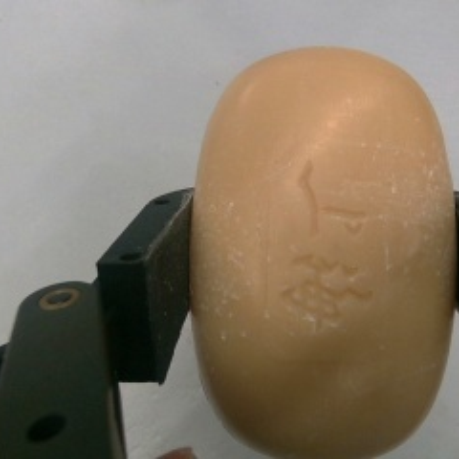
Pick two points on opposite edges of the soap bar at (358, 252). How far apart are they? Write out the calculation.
Physical size ≈ 5.7 cm
Opposite edges: (192, 252), (454, 252)
Size in pixels = 454 - 192 = 262 px
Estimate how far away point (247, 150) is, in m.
0.087
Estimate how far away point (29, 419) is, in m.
0.049
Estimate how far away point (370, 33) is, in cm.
19.2
